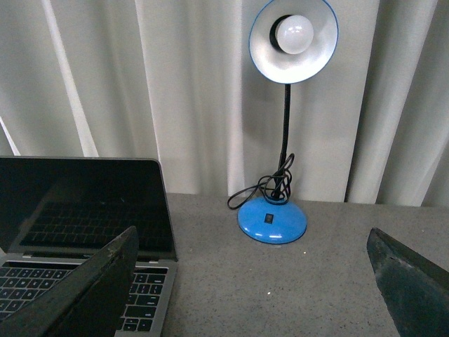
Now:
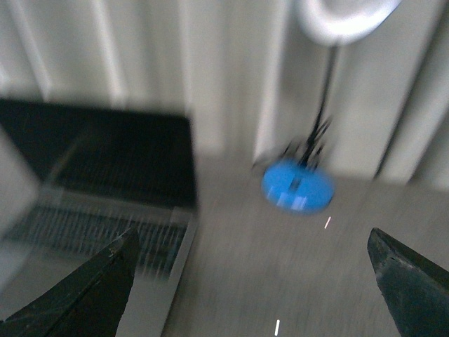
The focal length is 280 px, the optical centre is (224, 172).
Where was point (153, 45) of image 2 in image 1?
[120, 99]
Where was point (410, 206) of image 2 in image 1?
[379, 227]
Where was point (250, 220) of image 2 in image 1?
[230, 258]
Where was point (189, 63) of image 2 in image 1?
[157, 113]
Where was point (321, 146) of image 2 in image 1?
[289, 179]
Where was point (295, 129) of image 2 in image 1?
[263, 165]
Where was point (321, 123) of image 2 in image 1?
[286, 158]
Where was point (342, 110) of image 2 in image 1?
[303, 144]
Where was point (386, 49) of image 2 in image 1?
[333, 88]
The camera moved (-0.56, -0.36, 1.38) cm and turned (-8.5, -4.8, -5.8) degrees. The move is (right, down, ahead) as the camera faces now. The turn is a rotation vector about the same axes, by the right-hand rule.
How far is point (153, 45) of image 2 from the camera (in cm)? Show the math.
Match in image 1: (120, 99)
Lens distortion: small
With the camera's turn undone = (120, 99) rotated by (8.5, 4.8, 5.8) degrees = (151, 46)
Parallax in x = 151 - 153 = -2 px, too small to triangulate
Depth by eye ≈ 55.5 cm
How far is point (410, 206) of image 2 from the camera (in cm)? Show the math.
Match in image 1: (379, 227)
Lens distortion: small
With the camera's turn undone = (379, 227) rotated by (8.5, 4.8, 5.8) degrees = (403, 203)
Parallax in x = 403 - 410 = -7 px, too small to triangulate
Depth by eye ≈ 52.1 cm
